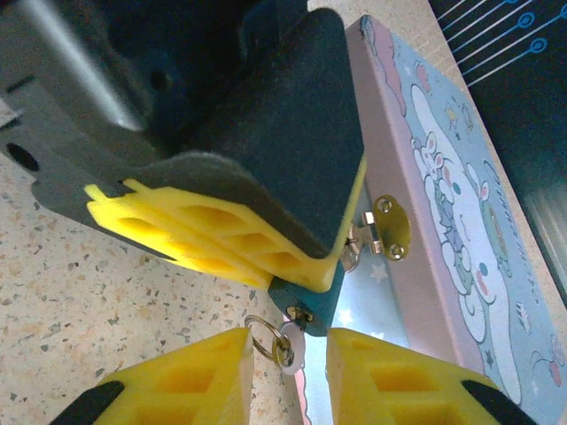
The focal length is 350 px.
Estimate the straight-line distance from the gripper tips to the key located at 292,341. Use centimetres. Number only.
=> 0.4
What distance is the padlock located at 314,301 from the robot's fingertips, in centimetres? Number only.
=> 1.3
